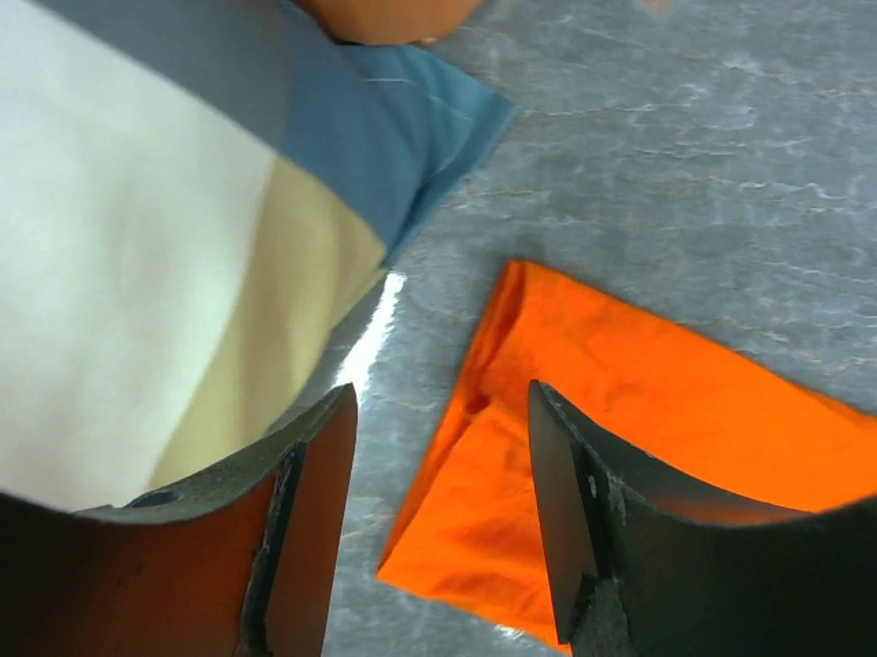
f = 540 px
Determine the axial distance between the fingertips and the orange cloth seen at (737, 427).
approximately 6.5cm
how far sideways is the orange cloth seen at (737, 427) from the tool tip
right 16.2cm
